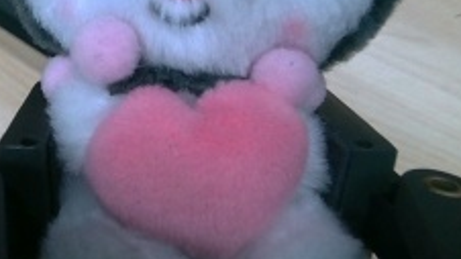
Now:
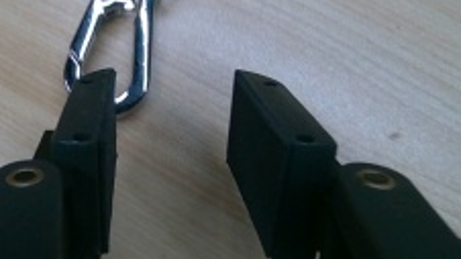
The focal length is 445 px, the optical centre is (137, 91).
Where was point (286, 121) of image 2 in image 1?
on the gripper
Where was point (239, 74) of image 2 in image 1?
out of view
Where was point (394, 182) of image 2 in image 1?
on the gripper
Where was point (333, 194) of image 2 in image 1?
on the gripper
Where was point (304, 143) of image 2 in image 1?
on the gripper
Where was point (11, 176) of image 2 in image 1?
on the gripper
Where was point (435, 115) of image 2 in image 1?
out of view
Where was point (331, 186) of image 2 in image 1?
on the gripper
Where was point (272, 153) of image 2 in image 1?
on the gripper
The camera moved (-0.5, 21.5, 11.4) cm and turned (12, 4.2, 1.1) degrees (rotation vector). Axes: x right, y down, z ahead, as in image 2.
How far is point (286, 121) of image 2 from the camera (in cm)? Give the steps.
In image 1: it moves with the camera, so can't triangulate
Depth ≈ 7.6 cm
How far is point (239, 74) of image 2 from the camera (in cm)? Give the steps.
In image 1: out of view, so can't triangulate
Depth ≈ 9.3 cm
